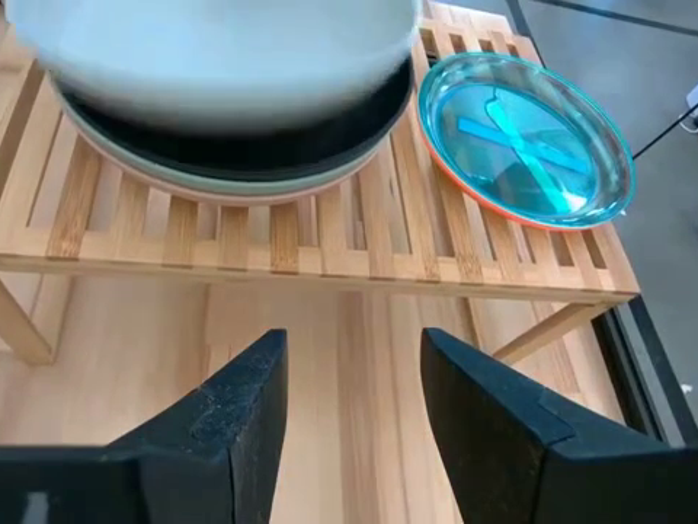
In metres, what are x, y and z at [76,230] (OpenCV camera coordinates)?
(-0.136, -0.016, 0.224)

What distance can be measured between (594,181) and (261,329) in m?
0.275

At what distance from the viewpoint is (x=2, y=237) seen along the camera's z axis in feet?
0.695

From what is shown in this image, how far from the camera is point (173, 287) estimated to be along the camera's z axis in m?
0.396

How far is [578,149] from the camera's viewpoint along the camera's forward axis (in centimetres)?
34.9

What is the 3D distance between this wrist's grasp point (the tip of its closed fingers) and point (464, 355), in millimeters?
27

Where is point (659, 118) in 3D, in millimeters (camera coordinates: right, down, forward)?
(1486, -689, 2371)

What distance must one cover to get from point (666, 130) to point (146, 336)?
2.614 meters

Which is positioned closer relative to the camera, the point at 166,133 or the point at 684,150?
the point at 166,133

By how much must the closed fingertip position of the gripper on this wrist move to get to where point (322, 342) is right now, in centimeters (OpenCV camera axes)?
(-2.6, 5.1, 29.9)

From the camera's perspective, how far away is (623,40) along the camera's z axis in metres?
2.697

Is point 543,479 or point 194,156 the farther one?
point 194,156

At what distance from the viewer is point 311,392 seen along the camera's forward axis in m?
0.384

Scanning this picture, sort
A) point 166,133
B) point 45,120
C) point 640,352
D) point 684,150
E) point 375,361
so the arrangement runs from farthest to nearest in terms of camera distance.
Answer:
1. point 684,150
2. point 640,352
3. point 375,361
4. point 45,120
5. point 166,133

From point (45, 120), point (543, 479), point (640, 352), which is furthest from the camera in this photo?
point (640, 352)

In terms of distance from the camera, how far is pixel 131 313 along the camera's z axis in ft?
1.227

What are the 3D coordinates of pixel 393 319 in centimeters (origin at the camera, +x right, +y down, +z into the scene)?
(4.0, 5.3, 44.1)

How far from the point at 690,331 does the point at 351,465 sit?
176.5 centimetres

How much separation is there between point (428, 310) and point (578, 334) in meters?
0.163

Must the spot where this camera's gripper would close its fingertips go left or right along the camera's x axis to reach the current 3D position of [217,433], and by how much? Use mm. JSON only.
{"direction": "left", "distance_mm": 19}

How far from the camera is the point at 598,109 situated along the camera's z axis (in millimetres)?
364

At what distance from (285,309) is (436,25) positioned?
273 mm

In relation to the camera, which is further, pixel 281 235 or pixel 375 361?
pixel 375 361

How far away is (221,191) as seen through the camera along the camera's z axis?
8.41 inches

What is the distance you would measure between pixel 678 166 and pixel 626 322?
7.010 feet

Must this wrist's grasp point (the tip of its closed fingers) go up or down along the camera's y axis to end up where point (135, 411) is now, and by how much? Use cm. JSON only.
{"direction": "down", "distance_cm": 9.2}

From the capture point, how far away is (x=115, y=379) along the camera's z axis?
0.344 meters
